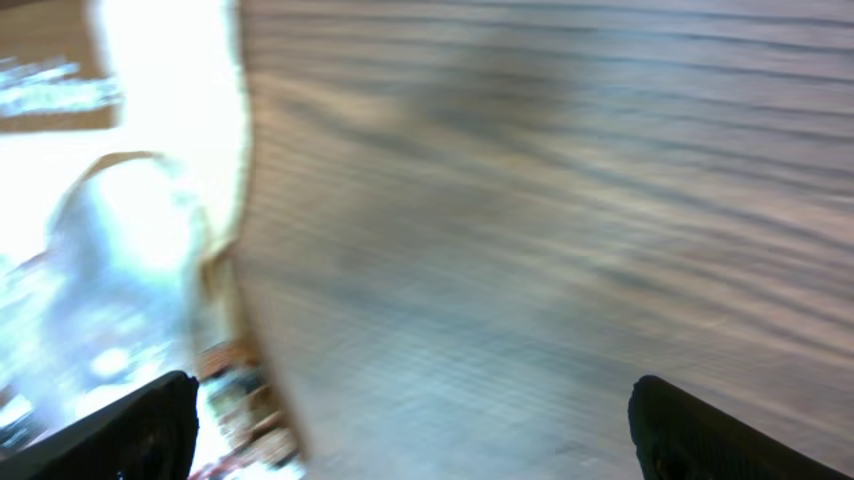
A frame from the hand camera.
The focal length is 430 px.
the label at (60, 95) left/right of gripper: left
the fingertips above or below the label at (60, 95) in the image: below
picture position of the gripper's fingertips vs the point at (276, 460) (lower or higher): higher
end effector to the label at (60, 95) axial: 9.7 cm
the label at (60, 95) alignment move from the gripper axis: left: 13.8 cm, up: 5.3 cm
